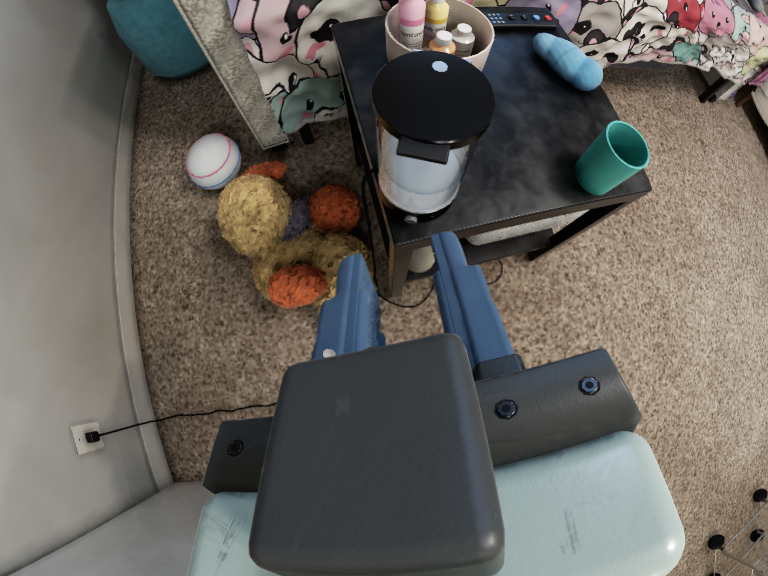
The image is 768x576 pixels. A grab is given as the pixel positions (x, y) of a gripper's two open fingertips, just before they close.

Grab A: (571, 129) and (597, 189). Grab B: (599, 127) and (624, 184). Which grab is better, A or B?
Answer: B

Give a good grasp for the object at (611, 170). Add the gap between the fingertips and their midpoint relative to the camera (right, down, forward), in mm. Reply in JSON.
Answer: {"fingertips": [[594, 129], [637, 180]], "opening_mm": 90, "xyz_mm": [311, -178, 387]}

